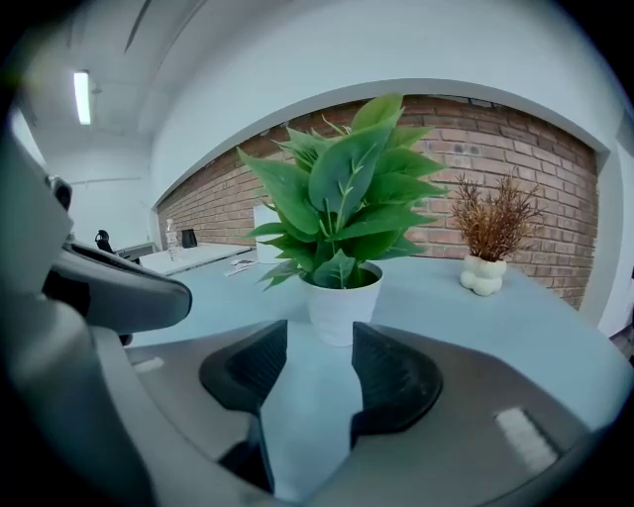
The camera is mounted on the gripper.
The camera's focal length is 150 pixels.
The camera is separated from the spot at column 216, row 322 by 9 inches.
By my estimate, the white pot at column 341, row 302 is 6 inches from the camera.
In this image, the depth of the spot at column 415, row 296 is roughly 11 inches.
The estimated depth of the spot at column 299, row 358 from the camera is 6 inches.
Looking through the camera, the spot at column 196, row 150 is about 31 inches away.
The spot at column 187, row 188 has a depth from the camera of 46 inches.
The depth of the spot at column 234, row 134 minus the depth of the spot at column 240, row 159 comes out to -7 inches.
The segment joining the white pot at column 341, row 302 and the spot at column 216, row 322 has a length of 9 inches.
